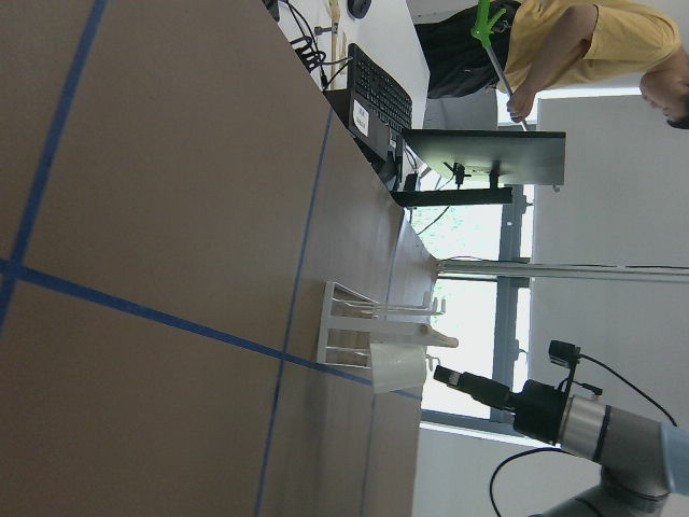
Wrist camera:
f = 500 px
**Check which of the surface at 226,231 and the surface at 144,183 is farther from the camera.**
the surface at 226,231

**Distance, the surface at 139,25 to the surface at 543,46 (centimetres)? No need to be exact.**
~136 cm

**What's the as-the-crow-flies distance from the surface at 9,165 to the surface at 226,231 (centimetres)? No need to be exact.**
~25 cm

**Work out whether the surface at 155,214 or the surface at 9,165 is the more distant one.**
the surface at 155,214

